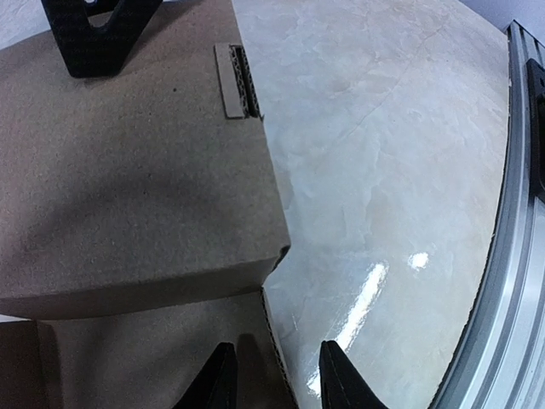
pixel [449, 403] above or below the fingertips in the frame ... Below.
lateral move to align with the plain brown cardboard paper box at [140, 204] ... Left by 3.2 cm.
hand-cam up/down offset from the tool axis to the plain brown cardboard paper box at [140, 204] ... Up by 5.8 cm.
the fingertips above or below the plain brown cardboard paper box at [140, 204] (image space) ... Below.
